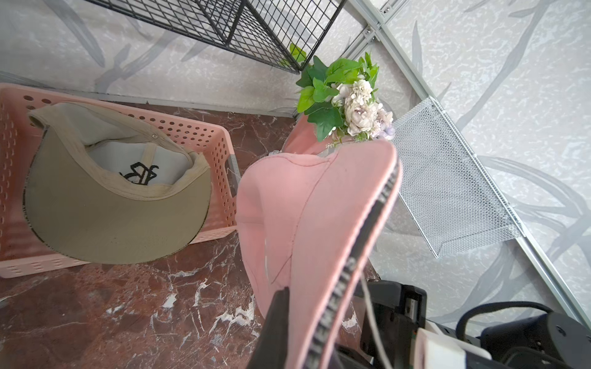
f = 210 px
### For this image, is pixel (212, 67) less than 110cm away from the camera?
Yes.

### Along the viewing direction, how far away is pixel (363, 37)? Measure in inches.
Approximately 25.5in.

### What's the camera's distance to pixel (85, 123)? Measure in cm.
Roughly 28.3cm.

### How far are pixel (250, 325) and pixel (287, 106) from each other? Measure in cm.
Roughly 65.6cm in a straight line.

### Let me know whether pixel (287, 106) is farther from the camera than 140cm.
No.

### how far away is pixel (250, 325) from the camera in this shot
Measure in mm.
Estimated at 374mm.

